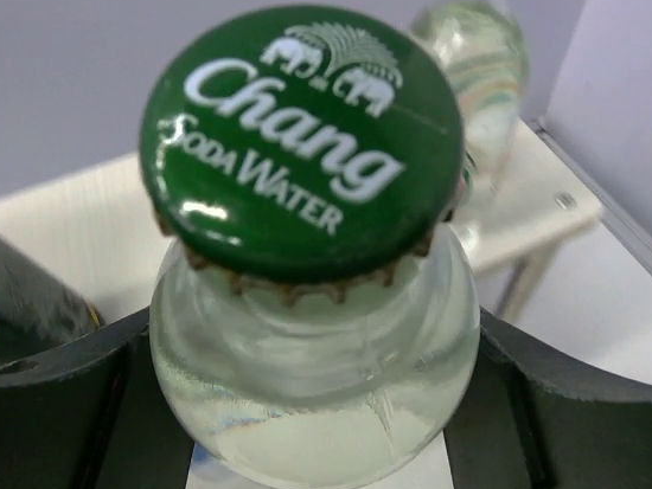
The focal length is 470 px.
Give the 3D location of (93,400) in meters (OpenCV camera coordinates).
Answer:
(-0.037, 0.025, 0.075)

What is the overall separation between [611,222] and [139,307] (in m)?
0.695

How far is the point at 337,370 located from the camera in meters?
0.083

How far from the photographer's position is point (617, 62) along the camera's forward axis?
2.109 feet

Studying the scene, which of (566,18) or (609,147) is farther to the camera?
(609,147)

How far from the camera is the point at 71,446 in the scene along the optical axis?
7.0 cm

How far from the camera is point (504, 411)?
76 mm

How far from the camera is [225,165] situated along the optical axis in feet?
0.192

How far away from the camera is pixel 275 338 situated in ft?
0.264

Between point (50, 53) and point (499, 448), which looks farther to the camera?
point (50, 53)

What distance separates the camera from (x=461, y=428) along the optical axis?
106mm

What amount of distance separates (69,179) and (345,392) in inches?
13.34

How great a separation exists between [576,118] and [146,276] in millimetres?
746

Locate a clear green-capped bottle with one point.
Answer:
(311, 383)

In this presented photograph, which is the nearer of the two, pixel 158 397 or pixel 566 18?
pixel 158 397

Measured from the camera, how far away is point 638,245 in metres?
0.669

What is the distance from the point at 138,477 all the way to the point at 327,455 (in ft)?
0.122

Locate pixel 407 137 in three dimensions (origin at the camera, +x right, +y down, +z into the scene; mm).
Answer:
(11, -14, 59)
